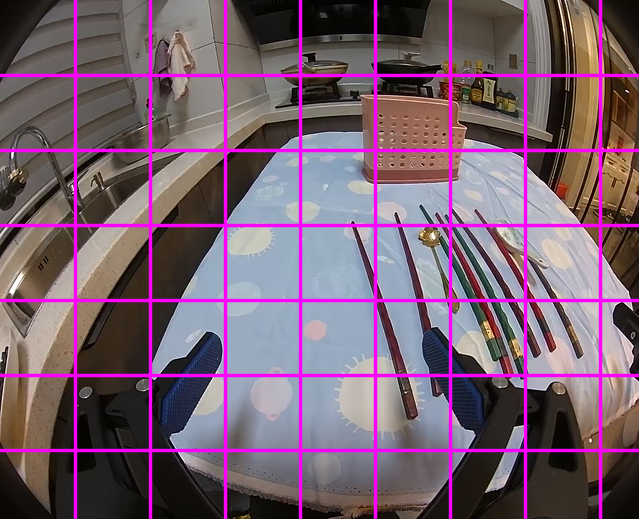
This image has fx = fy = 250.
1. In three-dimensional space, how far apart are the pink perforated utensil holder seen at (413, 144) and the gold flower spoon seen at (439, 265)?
Approximately 8.5 inches.
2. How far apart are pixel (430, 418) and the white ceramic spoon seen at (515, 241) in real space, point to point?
Approximately 10.4 inches.
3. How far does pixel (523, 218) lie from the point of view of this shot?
Approximately 11.8 inches.
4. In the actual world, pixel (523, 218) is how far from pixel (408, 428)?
Approximately 14.5 inches.
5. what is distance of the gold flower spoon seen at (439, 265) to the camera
Approximately 9.8 inches.
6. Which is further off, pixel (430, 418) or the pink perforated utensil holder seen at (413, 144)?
The pink perforated utensil holder seen at (413, 144).
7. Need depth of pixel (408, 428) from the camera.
Approximately 5.4 inches.
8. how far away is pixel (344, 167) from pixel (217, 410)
Approximately 17.3 inches.
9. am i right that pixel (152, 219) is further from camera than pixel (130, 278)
Yes.
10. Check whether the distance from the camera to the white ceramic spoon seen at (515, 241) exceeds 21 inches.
No.
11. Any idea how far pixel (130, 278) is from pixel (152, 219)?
Approximately 4.0 inches.
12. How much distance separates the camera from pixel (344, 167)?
Approximately 17.7 inches.
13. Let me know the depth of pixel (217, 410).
Approximately 6.2 inches.
